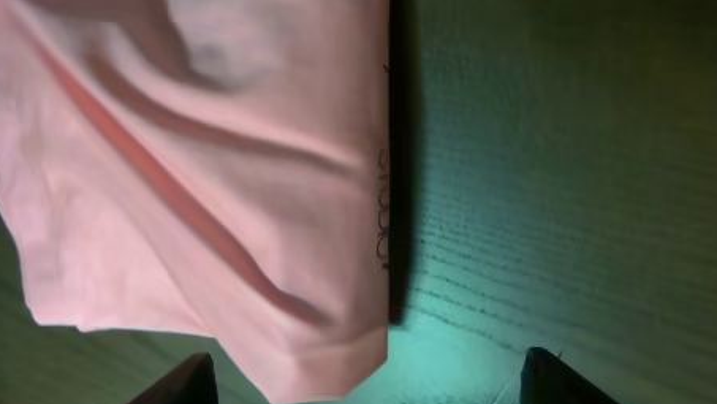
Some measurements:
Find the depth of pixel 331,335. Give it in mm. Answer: approx. 195 mm
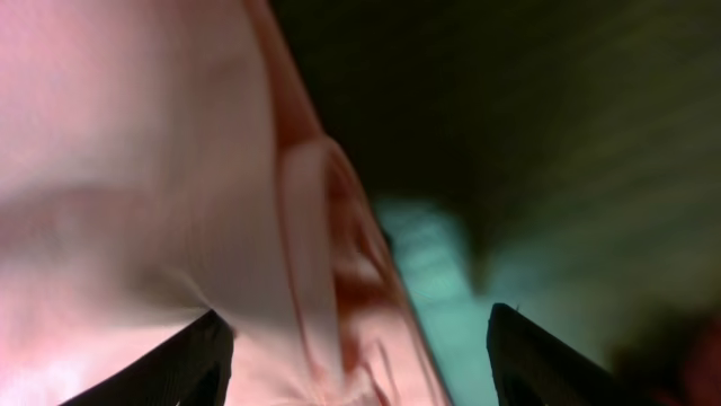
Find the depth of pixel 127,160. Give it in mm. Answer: approx. 88 mm
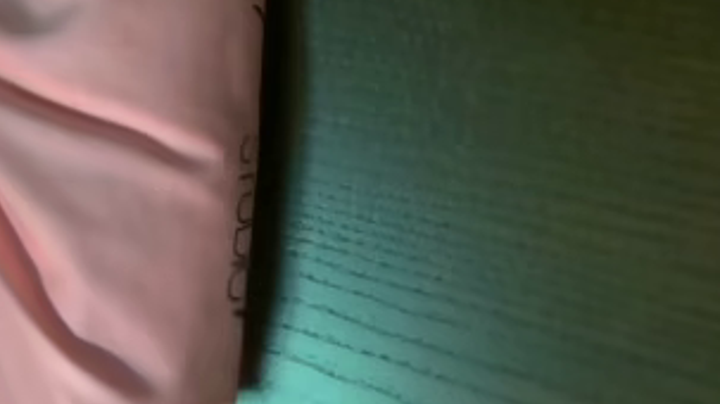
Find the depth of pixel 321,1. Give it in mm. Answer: approx. 208 mm
